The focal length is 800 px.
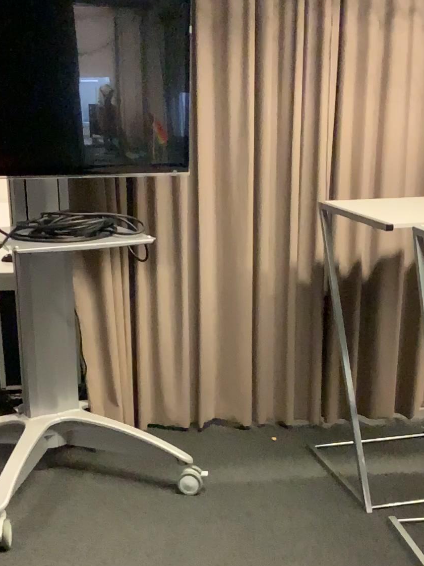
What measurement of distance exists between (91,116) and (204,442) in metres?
1.52

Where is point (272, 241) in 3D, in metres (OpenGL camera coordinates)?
(0.27, 0.19, -3.63)

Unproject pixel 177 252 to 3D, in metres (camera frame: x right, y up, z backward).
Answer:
(-0.15, 0.13, -3.57)

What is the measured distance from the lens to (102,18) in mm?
2918

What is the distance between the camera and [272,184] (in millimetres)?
3566

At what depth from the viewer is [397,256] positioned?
365cm

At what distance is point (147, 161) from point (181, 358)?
0.99 metres

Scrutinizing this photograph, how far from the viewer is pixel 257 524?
290cm

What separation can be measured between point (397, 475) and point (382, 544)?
1.74ft

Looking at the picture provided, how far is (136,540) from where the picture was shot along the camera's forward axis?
2.79 metres

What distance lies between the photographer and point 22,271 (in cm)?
324

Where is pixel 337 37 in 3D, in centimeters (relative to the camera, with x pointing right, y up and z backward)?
(51, 101, -340)

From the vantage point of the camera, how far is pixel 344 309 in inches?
144

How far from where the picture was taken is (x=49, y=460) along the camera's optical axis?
3374mm

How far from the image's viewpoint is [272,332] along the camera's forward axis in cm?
372

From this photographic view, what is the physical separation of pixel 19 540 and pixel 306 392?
1.59 m
